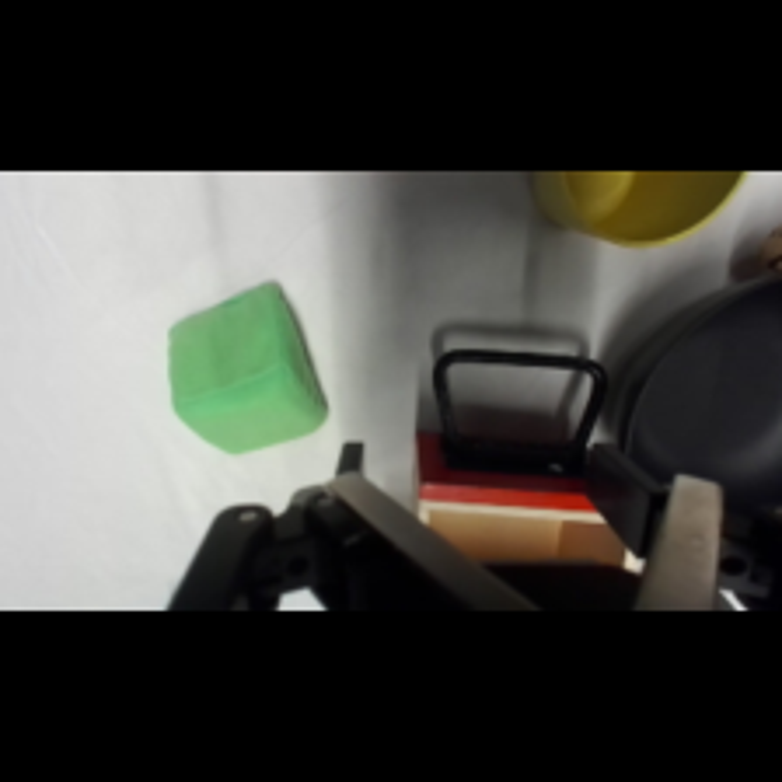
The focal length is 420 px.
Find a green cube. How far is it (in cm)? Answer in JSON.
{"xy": [249, 371], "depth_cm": 24.8}
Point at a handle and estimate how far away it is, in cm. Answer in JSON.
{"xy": [518, 406], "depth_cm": 29.4}
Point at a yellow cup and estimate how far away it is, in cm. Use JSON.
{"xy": [637, 197], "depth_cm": 24.1}
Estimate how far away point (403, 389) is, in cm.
29.1
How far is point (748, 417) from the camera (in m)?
0.289
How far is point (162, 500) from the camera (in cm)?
32.7
